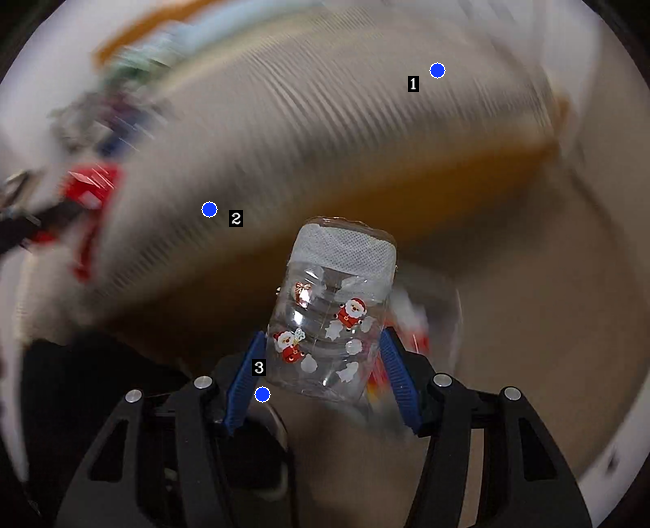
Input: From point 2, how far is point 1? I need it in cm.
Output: approximately 38.6 centimetres
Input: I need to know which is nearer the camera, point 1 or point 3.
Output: point 1
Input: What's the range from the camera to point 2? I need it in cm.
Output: approximately 26.7 centimetres
